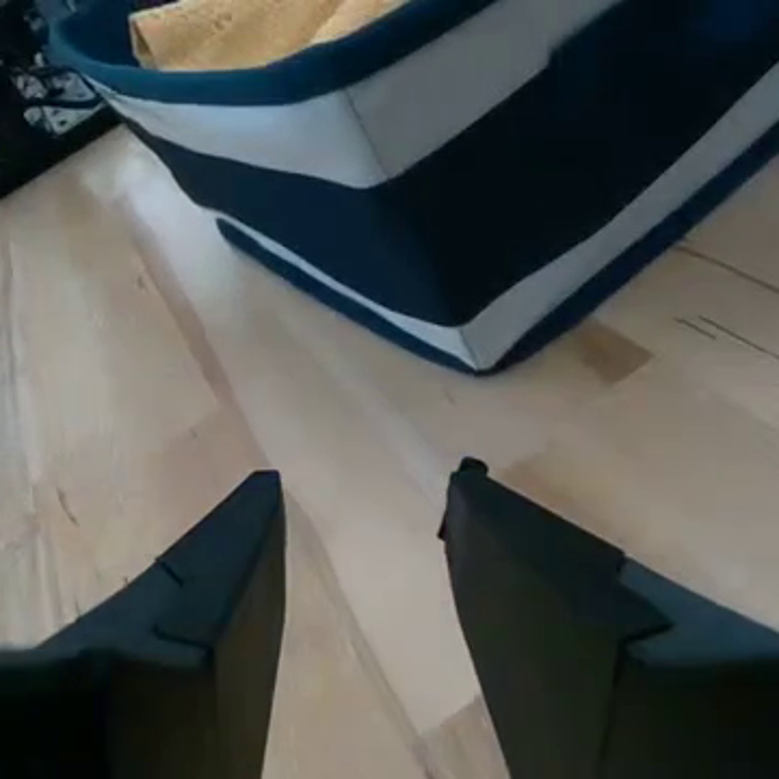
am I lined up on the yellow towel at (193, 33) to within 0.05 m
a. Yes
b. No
b.
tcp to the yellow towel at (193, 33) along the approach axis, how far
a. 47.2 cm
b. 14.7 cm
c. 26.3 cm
c.
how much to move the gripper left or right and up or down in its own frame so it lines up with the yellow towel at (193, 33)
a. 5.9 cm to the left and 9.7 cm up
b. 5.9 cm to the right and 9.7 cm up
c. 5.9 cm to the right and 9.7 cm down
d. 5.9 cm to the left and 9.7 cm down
a.
